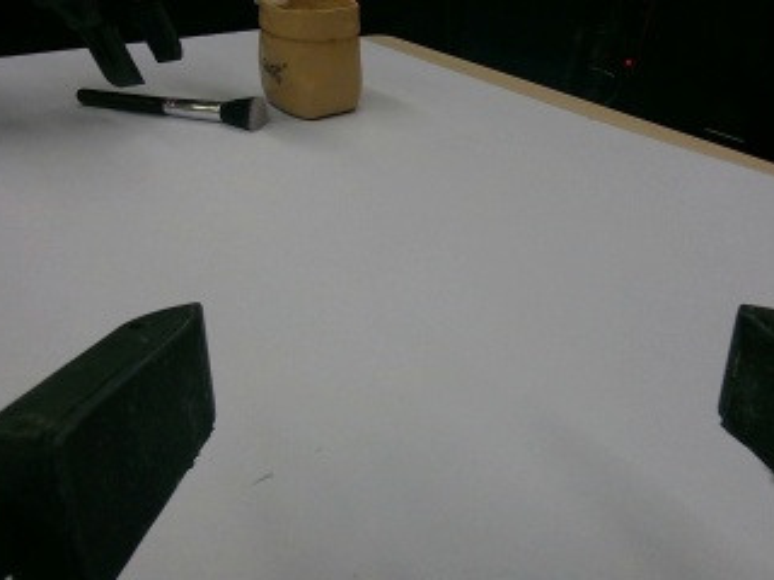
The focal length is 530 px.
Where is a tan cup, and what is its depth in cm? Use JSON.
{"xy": [308, 27], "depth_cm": 36.1}
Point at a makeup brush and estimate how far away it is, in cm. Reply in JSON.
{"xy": [240, 114], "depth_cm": 37.4}
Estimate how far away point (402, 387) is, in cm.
19.3
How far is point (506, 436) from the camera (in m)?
0.179
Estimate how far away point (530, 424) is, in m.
0.183
